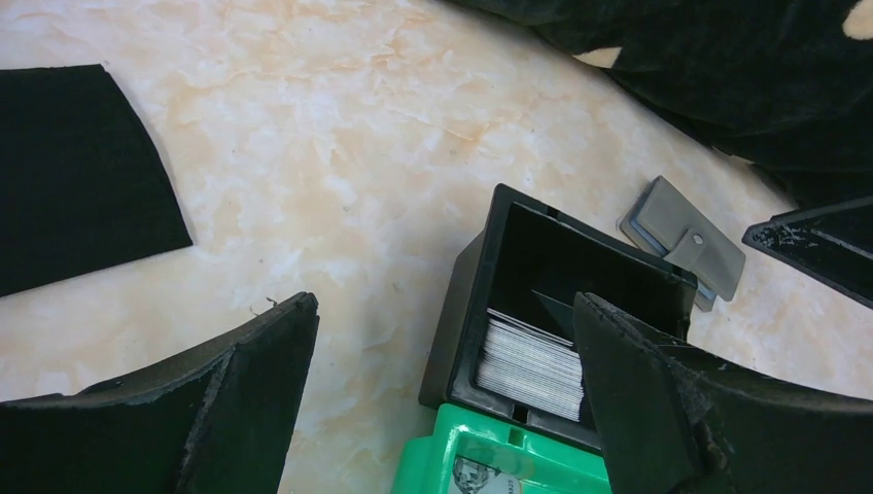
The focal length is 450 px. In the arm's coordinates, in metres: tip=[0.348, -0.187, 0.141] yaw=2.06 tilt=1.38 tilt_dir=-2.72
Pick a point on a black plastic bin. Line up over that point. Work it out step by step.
Black plastic bin: pixel (587, 262)
Going straight down, the gripper lands at: (369, 379)
Gap right in the image: about 0.119 m
Gap up in the image: about 0.069 m
Image right, in the arm's axes = (cos(yaw), sin(yaw)) = (cos(2.06), sin(2.06)) = (-0.470, 0.883)
Image up, in the arm's axes = (-sin(yaw), cos(yaw)) = (-0.883, -0.470)
Move = gap right * image right + gap up * image up = 0.119 * (-0.470, 0.883) + 0.069 * (-0.883, -0.470) = (-0.117, 0.073) m
New position = tip + move = (0.348, -0.187) + (-0.117, 0.073) = (0.231, -0.114) m
Length of the move = sqrt((-0.117)^2 + 0.073^2) = 0.138 m
Lined up already (within 0.02 m)? 0.138 >= 0.02, so no
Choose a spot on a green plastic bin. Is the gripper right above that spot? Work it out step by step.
Green plastic bin: pixel (515, 453)
Going straight down, the gripper lands at: (369, 379)
Gap right in the image: about 0.054 m
Gap up in the image: about -0.040 m
Image right, in the arm's axes = (cos(yaw), sin(yaw)) = (cos(2.06), sin(2.06)) = (-0.470, 0.883)
Image up, in the arm's axes = (-sin(yaw), cos(yaw)) = (-0.883, -0.470)
Move = gap right * image right + gap up * image up = 0.054 * (-0.470, 0.883) + (-0.040) * (-0.883, -0.470) = (0.010, 0.066) m
New position = tip + move = (0.348, -0.187) + (0.010, 0.066) = (0.358, -0.121) m
Length of the move = sqrt(0.010^2 + 0.066^2) = 0.067 m
Lined up (within 0.02 m)? 0.067 >= 0.02, so no
